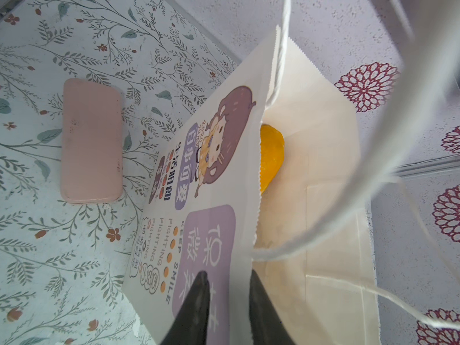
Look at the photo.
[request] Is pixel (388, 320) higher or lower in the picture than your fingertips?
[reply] In the picture, pixel (388, 320) appears lower than the fingertips.
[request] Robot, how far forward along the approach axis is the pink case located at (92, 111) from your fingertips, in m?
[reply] Something like 0.221 m.
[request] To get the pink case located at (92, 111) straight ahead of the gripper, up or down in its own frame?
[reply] In the end effector's frame, pointing straight at the pink case located at (92, 111) requires the gripper to move up.
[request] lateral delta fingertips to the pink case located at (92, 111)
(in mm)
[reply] For the pink case located at (92, 111): 189 mm left.
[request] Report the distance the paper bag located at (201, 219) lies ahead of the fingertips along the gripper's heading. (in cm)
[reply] Approx. 4.7 cm.
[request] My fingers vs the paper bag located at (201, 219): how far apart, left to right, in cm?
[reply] Approximately 1.8 cm left.
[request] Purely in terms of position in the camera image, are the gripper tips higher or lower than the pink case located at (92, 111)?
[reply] The gripper tips are lower in the camera image.
